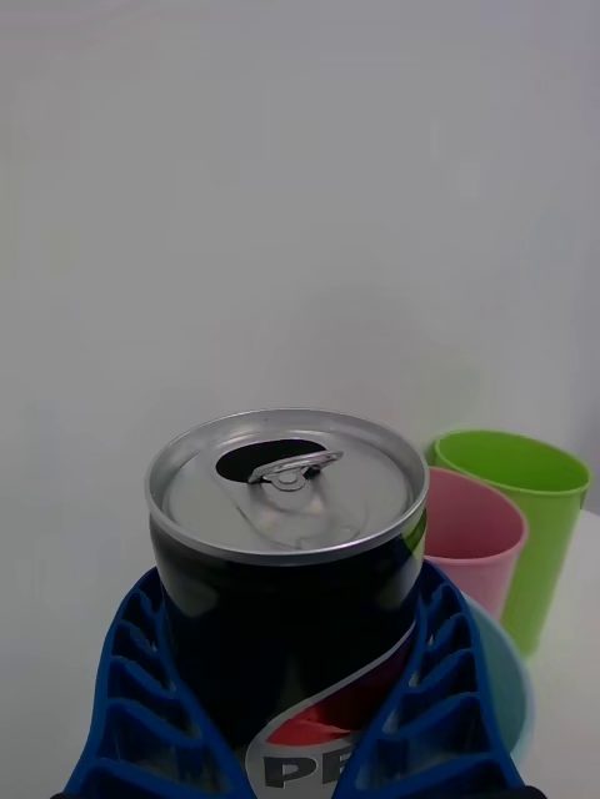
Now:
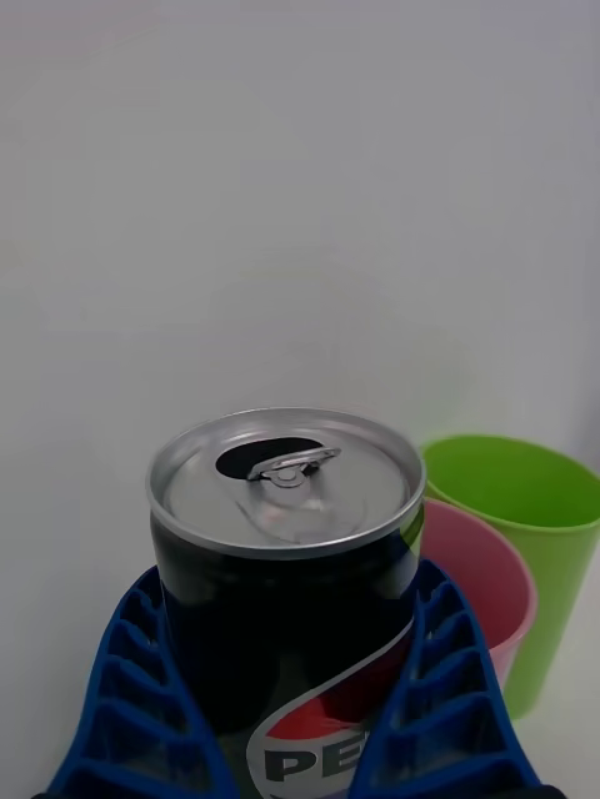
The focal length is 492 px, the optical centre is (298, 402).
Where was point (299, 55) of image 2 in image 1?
[359, 139]
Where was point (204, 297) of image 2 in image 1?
[289, 303]
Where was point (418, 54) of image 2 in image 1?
[439, 134]
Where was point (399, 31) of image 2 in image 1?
[426, 120]
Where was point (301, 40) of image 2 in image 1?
[361, 130]
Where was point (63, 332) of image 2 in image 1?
[203, 321]
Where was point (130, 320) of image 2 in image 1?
[243, 316]
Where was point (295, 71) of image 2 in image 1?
[356, 150]
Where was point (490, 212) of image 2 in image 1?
[492, 248]
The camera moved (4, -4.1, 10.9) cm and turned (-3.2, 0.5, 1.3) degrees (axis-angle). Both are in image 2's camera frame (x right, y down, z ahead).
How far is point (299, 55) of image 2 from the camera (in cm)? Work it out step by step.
Match in image 1: (359, 139)
Lens distortion: small
Corrected for the turn = (359, 139) rotated by (3.2, -0.5, -1.3) degrees = (350, 102)
Shift in x = 350 - 299 = 51 px
Pixels from centre = 350 - 298 = 52 px
Depth = (focal length · move right - pixels from centre · move ahead) / shift = (492 · 4 - 52 · 10.9) / 51 = (1968 - 566.8) / 51 = 1401.2 / 51 = 27.5 cm
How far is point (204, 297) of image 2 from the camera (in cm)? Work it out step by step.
Match in image 1: (289, 303)
Lens distortion: small
Corrected for the turn = (289, 303) rotated by (3.2, -0.5, -1.3) degrees = (282, 274)
Shift in x = 282 - 204 = 78 px
Pixels from centre = 282 - 298 = -16 px
Depth = (focal length · move right - pixels from centre · move ahead) / shift = (492 · 4 - (-16) · 10.9) / 78 = (1968 - (-174.4)) / 78 = 2142.4 / 78 = 27.5 cm
